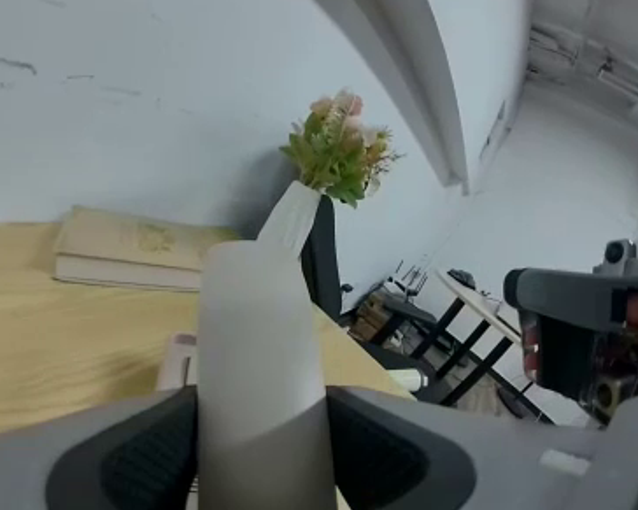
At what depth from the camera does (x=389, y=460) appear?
2.82 inches

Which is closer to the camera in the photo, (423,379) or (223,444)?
(223,444)

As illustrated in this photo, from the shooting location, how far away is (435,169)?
6.106 feet

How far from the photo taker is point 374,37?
69.2 cm

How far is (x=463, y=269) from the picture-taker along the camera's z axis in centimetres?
300.1

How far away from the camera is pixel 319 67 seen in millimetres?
611

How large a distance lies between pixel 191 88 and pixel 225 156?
170 mm

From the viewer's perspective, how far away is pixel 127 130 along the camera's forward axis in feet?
1.162

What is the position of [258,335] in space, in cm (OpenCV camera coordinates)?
(-2.4, 3.4, 10.5)

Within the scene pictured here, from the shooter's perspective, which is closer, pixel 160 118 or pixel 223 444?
pixel 223 444

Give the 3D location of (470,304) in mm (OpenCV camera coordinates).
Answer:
(895, 279, 1494)

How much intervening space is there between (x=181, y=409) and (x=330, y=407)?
0.060 meters

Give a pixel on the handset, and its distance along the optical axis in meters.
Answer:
(260, 412), 0.092 meters

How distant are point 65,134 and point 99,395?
0.393m

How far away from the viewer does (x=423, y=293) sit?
10.490 ft

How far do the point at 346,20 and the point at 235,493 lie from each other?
2.884ft

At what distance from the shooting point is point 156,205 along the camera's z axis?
47.8cm

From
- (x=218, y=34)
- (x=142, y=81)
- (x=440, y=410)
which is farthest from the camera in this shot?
(x=218, y=34)
